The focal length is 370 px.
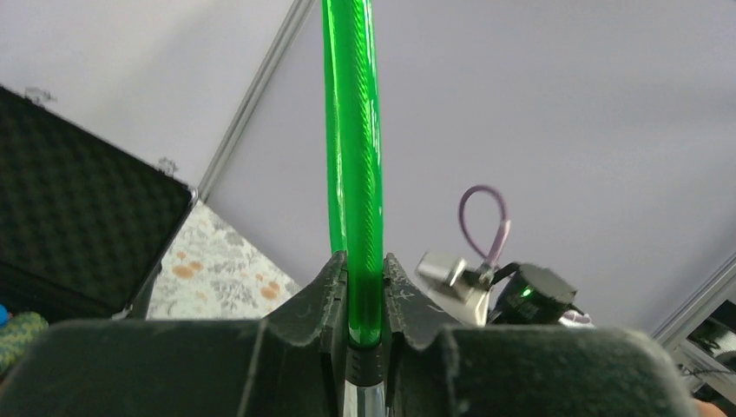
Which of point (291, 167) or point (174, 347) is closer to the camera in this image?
point (174, 347)

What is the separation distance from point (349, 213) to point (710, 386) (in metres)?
1.157

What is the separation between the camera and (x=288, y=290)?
0.874m

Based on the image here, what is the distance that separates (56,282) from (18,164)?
0.162m

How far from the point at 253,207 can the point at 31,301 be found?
21.68 inches

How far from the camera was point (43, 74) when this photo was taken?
21.69 inches

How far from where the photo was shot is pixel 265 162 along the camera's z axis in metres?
0.965

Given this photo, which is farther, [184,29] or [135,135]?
[135,135]

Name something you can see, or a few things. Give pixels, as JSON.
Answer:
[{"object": "green cable", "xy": [354, 130]}]

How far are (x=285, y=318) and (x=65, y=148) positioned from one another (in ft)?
1.902

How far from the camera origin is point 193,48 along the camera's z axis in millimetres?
732

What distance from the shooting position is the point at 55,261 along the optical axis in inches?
19.38

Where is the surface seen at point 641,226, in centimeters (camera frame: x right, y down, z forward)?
(52.6, 2.7, 71.4)

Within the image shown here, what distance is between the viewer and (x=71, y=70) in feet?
1.892

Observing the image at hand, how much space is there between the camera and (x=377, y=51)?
2.784 ft

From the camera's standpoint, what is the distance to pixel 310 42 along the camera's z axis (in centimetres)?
89.8

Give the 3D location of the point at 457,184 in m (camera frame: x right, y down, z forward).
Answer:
(0.193, -0.061, 0.818)

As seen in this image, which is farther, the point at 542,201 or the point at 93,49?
the point at 542,201
